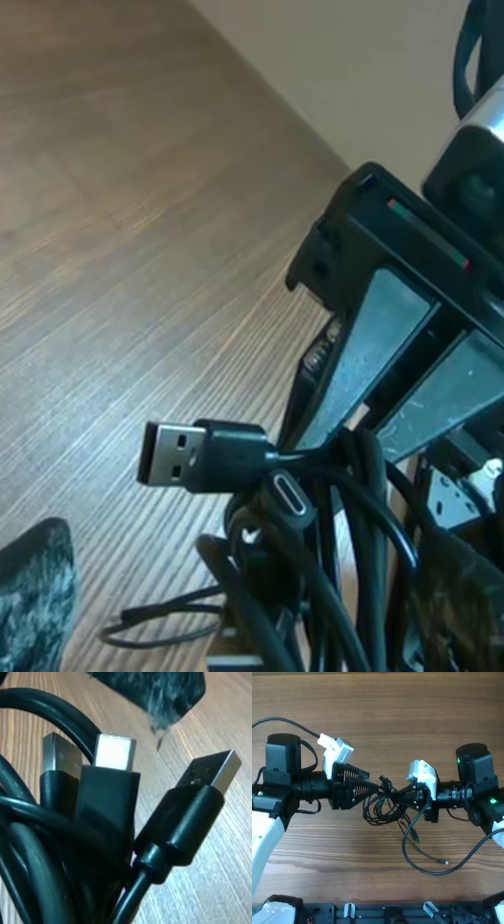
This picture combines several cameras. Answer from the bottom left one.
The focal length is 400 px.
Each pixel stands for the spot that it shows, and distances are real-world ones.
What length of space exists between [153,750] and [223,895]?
0.645 ft

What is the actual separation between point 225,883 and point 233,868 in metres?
0.02

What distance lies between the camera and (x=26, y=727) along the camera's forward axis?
52.9 cm

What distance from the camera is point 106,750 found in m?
0.10

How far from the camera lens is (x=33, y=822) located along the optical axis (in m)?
0.09

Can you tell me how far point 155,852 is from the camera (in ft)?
0.31

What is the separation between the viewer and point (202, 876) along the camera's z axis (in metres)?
0.34

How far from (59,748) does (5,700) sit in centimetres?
2.6

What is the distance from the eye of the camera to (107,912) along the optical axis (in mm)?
92

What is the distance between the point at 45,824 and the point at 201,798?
1.54 inches

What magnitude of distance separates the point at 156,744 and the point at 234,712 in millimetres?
106

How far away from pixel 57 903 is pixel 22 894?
0.01m

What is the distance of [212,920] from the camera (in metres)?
0.31

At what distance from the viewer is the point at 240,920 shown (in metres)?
0.31

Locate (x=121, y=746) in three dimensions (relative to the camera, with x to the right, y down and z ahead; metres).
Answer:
(-0.002, -0.013, 0.101)

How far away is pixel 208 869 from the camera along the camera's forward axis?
34.8 centimetres

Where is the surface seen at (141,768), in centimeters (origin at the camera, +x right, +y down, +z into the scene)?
(1.6, -3.2, 44.5)

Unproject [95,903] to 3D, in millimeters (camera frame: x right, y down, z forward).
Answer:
(-7, 24, 90)
